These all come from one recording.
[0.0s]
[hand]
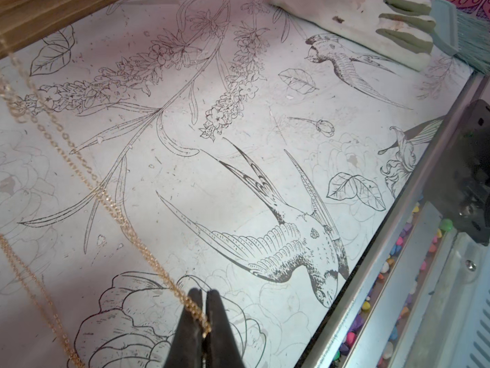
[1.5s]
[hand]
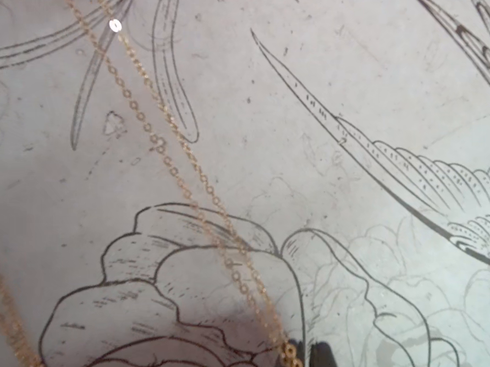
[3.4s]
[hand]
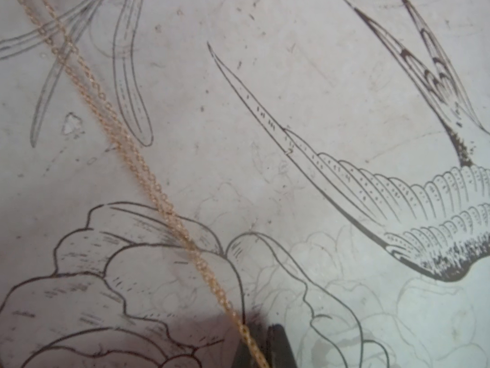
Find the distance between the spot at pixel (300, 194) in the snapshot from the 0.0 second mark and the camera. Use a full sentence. The scene depth at the spot at pixel (300, 194) in the snapshot from the 0.0 second mark is 22.8 centimeters.
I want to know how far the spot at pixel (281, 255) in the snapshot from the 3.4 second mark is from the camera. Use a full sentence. Seen from the camera, the spot at pixel (281, 255) in the snapshot from the 3.4 second mark lies at a depth of 10.4 centimeters.
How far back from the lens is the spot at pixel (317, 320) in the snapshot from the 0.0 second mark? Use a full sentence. The spot at pixel (317, 320) in the snapshot from the 0.0 second mark sits 19.9 centimeters from the camera.
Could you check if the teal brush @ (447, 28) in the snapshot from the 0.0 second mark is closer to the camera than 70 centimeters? yes
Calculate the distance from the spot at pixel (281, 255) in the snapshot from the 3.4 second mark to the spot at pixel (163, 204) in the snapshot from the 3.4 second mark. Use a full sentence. The 3D distance between the spot at pixel (281, 255) in the snapshot from the 3.4 second mark and the spot at pixel (163, 204) in the snapshot from the 3.4 second mark comes to 4.2 centimeters.
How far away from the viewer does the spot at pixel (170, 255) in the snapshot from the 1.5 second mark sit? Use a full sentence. The spot at pixel (170, 255) in the snapshot from the 1.5 second mark lies at roughly 11.7 centimeters from the camera.
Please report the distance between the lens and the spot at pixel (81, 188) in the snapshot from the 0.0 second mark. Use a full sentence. The spot at pixel (81, 188) in the snapshot from the 0.0 second mark appears at a camera distance of 15.6 centimeters.
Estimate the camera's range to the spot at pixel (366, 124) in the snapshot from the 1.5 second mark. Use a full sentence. The spot at pixel (366, 124) in the snapshot from the 1.5 second mark has a depth from the camera of 12.2 centimeters.
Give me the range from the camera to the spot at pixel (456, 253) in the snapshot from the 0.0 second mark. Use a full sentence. As far as I can tell, the spot at pixel (456, 253) in the snapshot from the 0.0 second mark is 27.1 centimeters from the camera.
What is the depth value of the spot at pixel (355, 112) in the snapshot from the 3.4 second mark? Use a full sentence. The spot at pixel (355, 112) in the snapshot from the 3.4 second mark has a depth from the camera of 11.3 centimeters.
